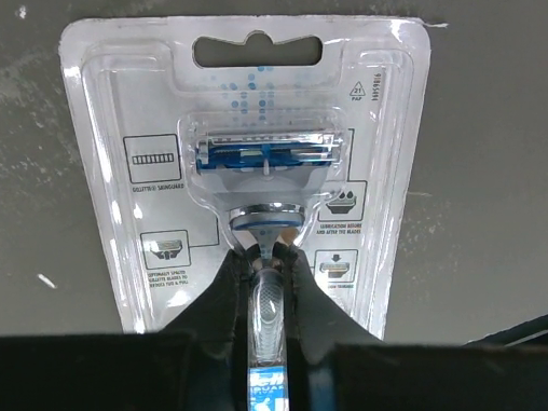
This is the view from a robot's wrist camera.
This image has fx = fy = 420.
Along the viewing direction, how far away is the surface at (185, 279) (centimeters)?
15.4 cm

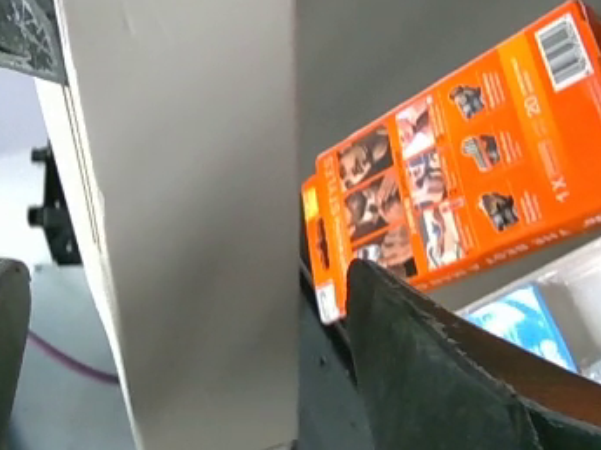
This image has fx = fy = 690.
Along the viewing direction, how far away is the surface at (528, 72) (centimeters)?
33.8 cm

